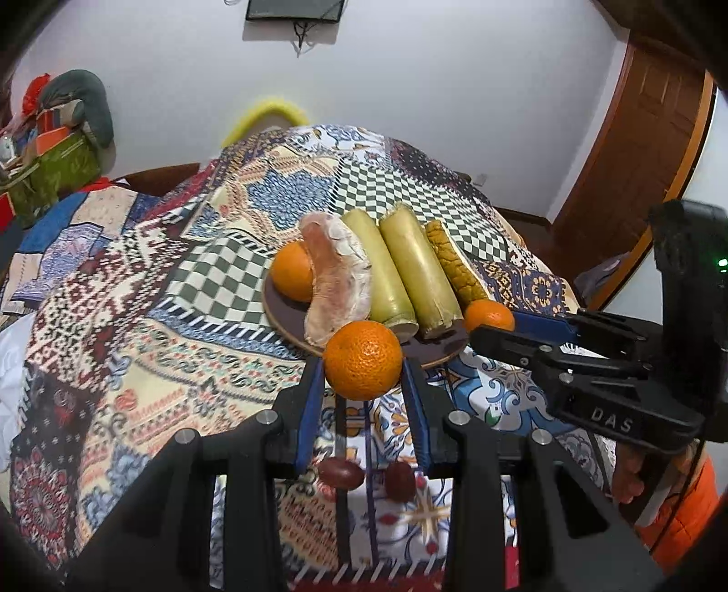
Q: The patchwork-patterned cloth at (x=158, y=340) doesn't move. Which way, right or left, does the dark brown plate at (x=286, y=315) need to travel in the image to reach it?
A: left
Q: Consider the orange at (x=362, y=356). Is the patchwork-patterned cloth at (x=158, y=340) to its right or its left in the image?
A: left
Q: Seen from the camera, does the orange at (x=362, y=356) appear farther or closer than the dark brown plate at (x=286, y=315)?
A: closer
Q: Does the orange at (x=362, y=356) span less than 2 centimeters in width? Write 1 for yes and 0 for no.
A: 0
